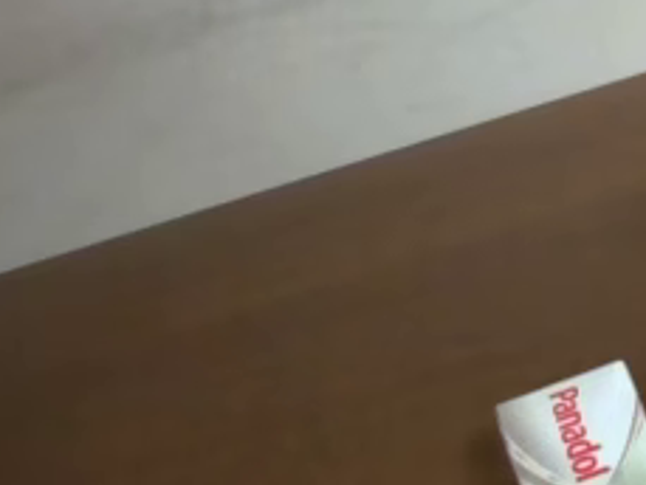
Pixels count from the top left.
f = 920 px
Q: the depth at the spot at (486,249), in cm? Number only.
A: 48.3
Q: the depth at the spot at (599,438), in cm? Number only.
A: 29.7
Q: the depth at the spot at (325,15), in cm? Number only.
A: 60.1
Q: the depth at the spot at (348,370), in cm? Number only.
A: 44.4
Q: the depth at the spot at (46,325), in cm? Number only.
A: 61.6
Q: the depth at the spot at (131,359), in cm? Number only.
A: 53.8
